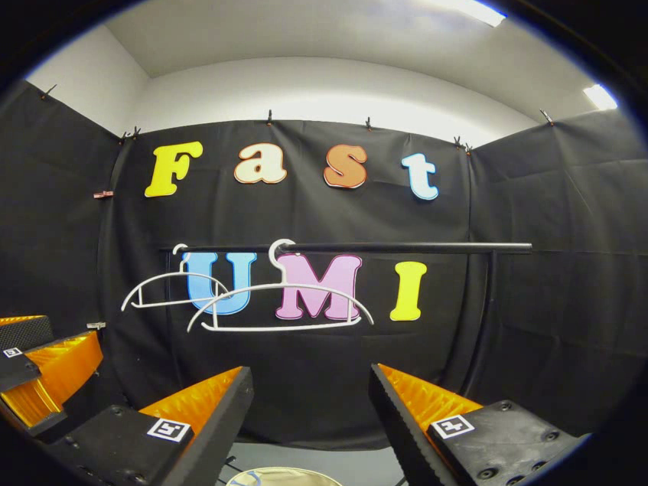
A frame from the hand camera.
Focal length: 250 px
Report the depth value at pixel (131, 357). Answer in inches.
29.8 inches
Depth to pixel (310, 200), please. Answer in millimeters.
1022 millimeters
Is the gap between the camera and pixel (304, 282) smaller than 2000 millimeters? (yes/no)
yes
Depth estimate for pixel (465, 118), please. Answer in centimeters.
150.3 centimeters
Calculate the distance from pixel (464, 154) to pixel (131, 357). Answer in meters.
2.248 meters
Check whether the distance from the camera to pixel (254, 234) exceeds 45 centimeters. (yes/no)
yes
